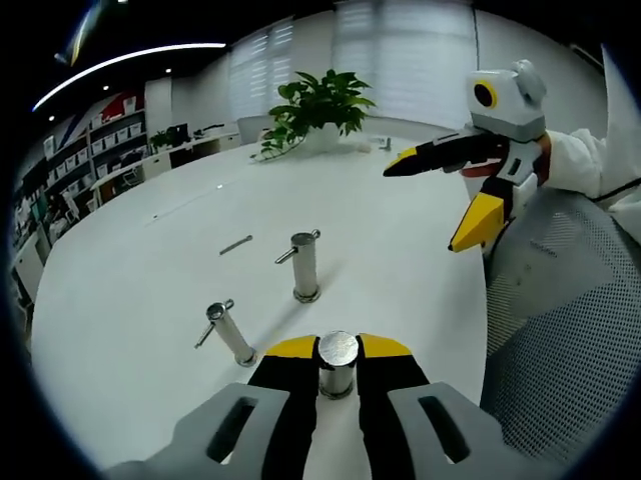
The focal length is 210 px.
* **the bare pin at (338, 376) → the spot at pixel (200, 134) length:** 421.5 centimeters
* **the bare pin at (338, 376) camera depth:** 9.6 centimeters
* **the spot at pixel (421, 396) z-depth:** 5.2 centimeters
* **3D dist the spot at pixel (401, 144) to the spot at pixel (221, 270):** 133.7 centimeters
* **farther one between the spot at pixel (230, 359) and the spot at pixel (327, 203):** The spot at pixel (327, 203)
